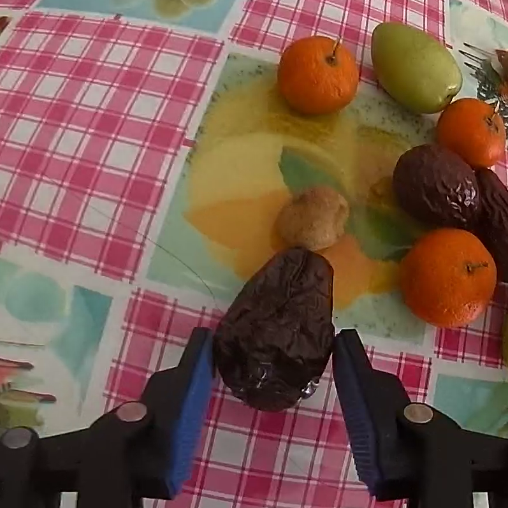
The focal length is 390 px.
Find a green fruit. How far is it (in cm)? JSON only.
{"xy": [413, 67], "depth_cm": 15.3}
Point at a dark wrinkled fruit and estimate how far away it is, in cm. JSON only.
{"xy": [275, 334], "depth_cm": 11.1}
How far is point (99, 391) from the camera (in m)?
0.120
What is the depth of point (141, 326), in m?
0.130
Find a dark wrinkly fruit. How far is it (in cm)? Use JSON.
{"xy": [435, 185], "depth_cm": 13.7}
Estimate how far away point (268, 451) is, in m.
0.123
